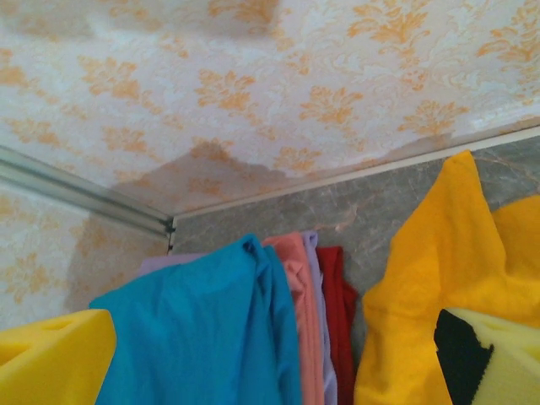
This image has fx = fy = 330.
Let me know the depth of the blue t-shirt seen at (x=195, y=333). Roughly is fine. Tell me briefly. The depth is 255 mm.
Let me know the depth of the spot at (x=44, y=159). Roughly is fine. Tell me briefly. The depth is 403 mm.
Let me know the depth of the spot at (x=454, y=277). Roughly is fine. Tell me briefly. The depth is 268 mm.
Let me know the depth of the spot at (x=105, y=136). Roughly is fine. Tell me briefly. The depth is 351 mm.
